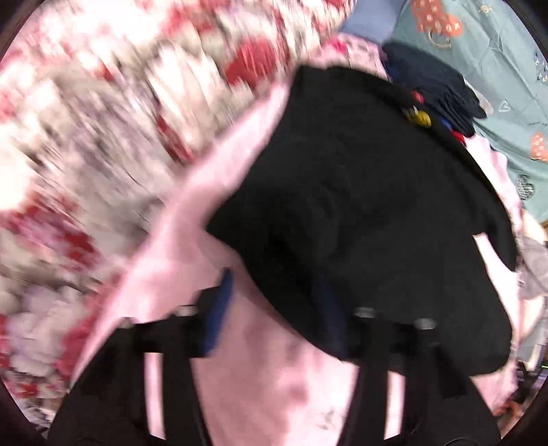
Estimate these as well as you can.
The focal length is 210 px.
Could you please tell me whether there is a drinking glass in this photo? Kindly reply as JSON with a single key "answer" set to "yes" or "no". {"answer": "no"}
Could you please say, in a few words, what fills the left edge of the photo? A floral-patterned cloth
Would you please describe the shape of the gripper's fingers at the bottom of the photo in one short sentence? They are long and narrow, tapering toward the tips.
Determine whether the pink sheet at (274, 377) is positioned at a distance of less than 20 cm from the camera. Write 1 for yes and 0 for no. 1
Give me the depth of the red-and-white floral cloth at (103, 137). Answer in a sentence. The z-distance from the camera to the red-and-white floral cloth at (103, 137) is 7.5 cm.
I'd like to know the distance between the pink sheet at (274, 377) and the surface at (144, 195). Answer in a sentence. As the crow flies, the pink sheet at (274, 377) to the surface at (144, 195) is 15.6 cm.
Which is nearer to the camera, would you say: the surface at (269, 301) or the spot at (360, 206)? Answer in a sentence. Of the surface at (269, 301) and the spot at (360, 206), the shallower in depth is the surface at (269, 301).
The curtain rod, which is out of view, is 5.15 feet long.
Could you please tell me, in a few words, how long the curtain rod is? 5.15 feet
